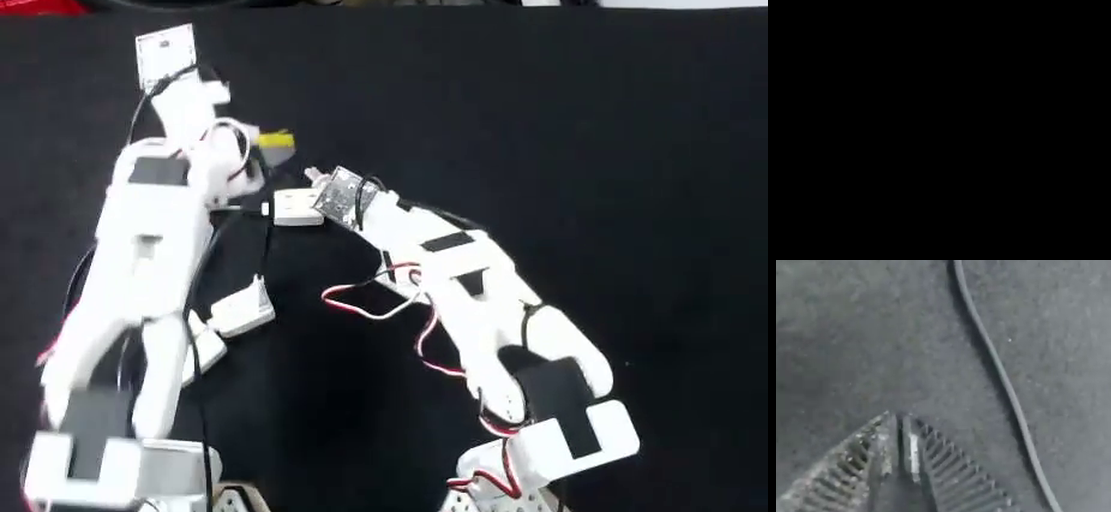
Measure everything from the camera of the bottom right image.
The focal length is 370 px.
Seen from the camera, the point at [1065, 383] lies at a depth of 14.3 cm.
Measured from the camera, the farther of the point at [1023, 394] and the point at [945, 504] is the point at [1023, 394].
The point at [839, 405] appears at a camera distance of 11.8 cm.
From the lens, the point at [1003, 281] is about 12.8 cm away.
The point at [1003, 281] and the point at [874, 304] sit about 4.6 cm from each other.
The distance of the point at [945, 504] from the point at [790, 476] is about 5.5 cm.
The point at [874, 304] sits 11.6 cm from the camera.
